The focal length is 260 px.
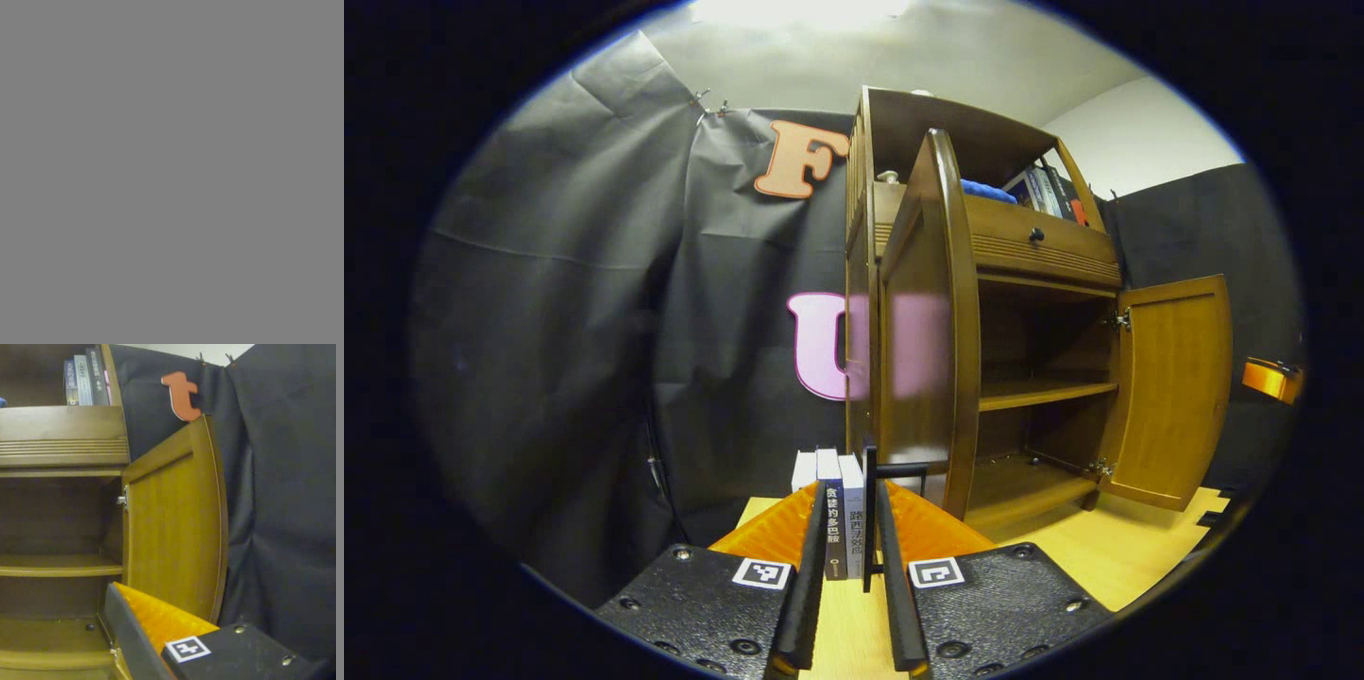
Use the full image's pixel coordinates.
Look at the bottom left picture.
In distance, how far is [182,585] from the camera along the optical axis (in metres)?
0.311

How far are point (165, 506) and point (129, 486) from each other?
5.83 inches

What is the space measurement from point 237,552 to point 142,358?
42.19 inches

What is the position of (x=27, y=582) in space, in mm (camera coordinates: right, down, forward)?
(-439, 283, 733)

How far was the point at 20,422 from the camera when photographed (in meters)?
0.411

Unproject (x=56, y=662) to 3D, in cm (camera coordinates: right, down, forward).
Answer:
(-19.8, 41.5, 47.2)

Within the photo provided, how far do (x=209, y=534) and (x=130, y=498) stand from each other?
25.2cm

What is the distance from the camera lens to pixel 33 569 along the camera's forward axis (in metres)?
0.455

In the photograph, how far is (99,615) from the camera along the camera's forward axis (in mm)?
815

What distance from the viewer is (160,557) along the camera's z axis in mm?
374

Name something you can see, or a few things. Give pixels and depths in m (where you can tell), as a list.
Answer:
- inner shelf (3,562)
- shoe cabinet (3,438): 0.392 m

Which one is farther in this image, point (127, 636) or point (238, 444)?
point (238, 444)

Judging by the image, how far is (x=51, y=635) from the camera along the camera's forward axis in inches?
24.80

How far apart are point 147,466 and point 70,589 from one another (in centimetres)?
61.7

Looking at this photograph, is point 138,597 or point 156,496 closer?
point 138,597

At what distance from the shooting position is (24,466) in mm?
415

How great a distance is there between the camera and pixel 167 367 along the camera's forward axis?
42.34 inches

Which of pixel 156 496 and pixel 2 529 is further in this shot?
pixel 2 529
